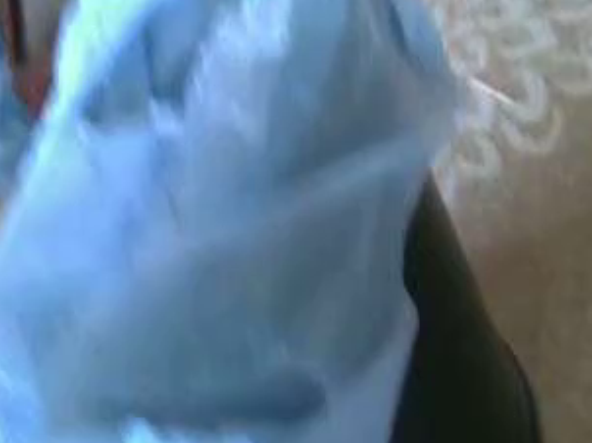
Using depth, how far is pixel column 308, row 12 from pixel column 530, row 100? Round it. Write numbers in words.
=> Fifteen inches.
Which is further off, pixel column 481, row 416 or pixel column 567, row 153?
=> Pixel column 567, row 153.
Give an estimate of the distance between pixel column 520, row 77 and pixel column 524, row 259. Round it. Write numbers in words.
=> Six inches.
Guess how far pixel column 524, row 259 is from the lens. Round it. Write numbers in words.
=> Nineteen inches.
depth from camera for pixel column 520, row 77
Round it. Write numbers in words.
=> Twenty-four inches.
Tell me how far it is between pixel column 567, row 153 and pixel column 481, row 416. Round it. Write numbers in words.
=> Nine inches.
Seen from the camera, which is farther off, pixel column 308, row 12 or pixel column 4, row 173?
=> Pixel column 4, row 173.
